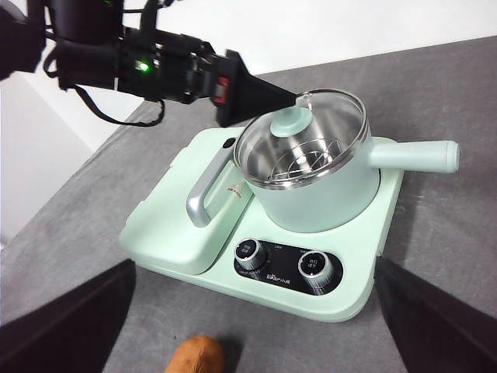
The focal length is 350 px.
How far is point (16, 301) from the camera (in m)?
0.644
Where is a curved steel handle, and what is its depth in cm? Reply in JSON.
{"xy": [199, 217], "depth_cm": 43.8}
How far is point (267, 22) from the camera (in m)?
0.774
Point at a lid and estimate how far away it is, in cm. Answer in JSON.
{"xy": [290, 147], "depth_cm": 40.4}
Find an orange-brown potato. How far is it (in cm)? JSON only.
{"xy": [199, 355], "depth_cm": 37.1}
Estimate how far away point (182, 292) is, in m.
0.501
